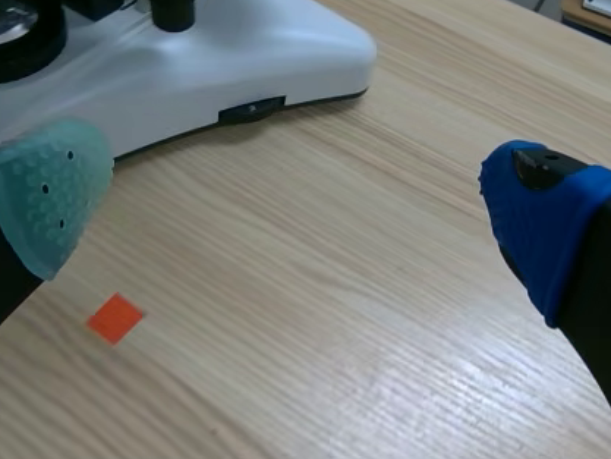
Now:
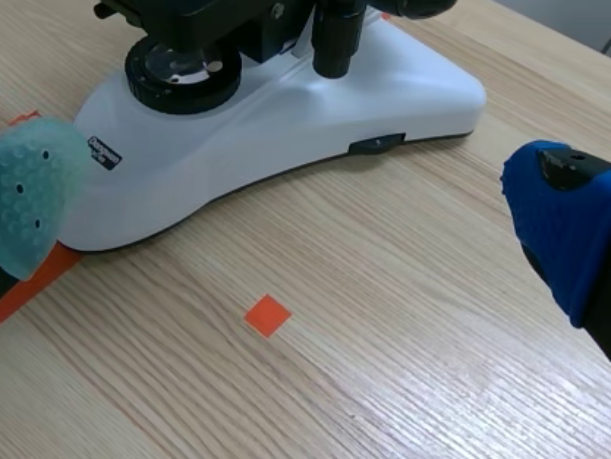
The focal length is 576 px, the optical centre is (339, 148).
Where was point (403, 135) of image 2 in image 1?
[283, 99]
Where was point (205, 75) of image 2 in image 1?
[14, 35]
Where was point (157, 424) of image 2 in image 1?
out of view
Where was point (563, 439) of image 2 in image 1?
[464, 431]
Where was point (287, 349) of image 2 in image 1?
[138, 357]
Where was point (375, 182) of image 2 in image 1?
[254, 154]
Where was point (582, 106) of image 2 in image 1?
[490, 58]
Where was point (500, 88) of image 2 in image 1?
[400, 43]
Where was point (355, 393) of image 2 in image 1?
[219, 402]
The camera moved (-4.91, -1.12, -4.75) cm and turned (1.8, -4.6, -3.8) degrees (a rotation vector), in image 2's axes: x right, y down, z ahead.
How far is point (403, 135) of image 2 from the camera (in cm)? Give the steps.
Same point in image 1: (283, 99)
Lens distortion: small
Without the rotation = (283, 99) rotated by (-1.8, 4.6, 3.8) degrees = (332, 115)
Shift in x = 332 - 403 = -71 px
Pixels from centre = 332 - 339 = -7 px
Depth = (focal length * move right - pixels from centre * move ahead) / shift = (576 * (-4.91) - (-7) * (-4.75)) / (-71) = (-2828.16 - 33.25) / (-71) = -2861.41 / (-71) = 40.3 cm
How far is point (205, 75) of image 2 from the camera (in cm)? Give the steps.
Same point in image 1: (14, 35)
Lens distortion: small
Without the rotation = (14, 35) rotated by (-1.8, 4.6, 3.8) degrees = (81, 39)
Shift in x = 81 - 205 = -124 px
Pixels from centre = 81 - 339 = -258 px
Depth = (focal length * move right - pixels from centre * move ahead) / shift = (576 * (-4.91) - (-258) * (-4.75)) / (-124) = (-2828.16 - 1225.5) / (-124) = -4053.66 / (-124) = 32.7 cm
